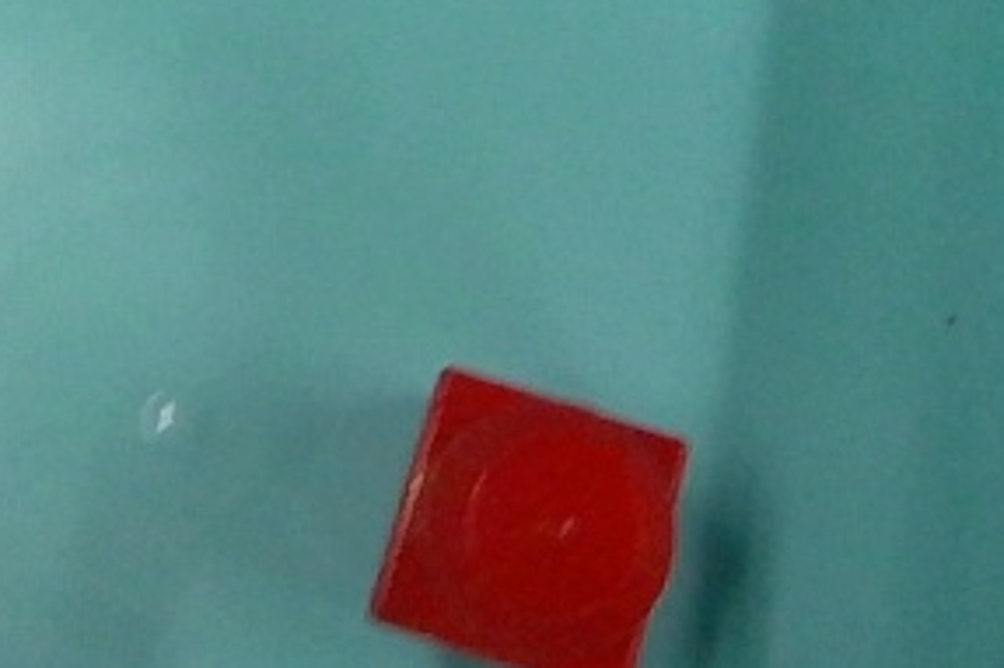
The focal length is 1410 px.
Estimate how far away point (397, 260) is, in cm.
20.3
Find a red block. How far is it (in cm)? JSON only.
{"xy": [533, 536], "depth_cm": 14.1}
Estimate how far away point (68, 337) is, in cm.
20.0
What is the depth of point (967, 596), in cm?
19.2
